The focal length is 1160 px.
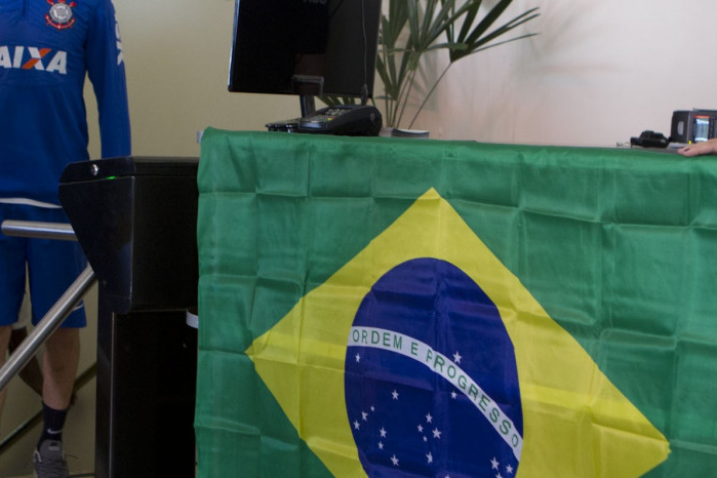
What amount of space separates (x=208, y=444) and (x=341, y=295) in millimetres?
370

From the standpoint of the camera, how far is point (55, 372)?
3216 mm

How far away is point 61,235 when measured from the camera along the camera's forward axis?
2231 millimetres

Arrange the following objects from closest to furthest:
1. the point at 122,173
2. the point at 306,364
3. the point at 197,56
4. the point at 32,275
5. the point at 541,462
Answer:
1. the point at 541,462
2. the point at 306,364
3. the point at 122,173
4. the point at 32,275
5. the point at 197,56

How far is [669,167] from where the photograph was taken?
1.29 meters

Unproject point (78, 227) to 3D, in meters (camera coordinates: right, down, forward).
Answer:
(-0.51, -0.02, 2.10)

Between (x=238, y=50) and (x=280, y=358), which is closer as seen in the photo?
(x=280, y=358)

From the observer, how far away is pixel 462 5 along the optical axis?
3.89 m

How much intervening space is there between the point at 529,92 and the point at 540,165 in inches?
97.7

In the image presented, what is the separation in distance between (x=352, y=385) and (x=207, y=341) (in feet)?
1.03

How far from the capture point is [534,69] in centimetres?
383

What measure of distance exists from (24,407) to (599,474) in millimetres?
3848

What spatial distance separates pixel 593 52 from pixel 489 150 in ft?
7.77

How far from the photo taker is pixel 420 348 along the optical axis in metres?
1.53

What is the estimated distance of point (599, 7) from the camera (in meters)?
3.69

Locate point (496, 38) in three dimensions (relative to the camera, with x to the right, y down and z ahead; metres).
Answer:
(0.46, -0.67, 3.92)

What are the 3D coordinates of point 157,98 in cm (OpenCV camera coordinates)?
(-79, -55, 449)

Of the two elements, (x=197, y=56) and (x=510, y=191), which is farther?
(x=197, y=56)

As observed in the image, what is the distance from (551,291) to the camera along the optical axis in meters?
1.39

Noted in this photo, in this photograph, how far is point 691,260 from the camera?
128 cm

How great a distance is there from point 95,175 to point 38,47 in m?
1.15

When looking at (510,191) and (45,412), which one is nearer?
(510,191)

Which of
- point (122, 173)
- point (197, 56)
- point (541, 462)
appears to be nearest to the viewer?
point (541, 462)
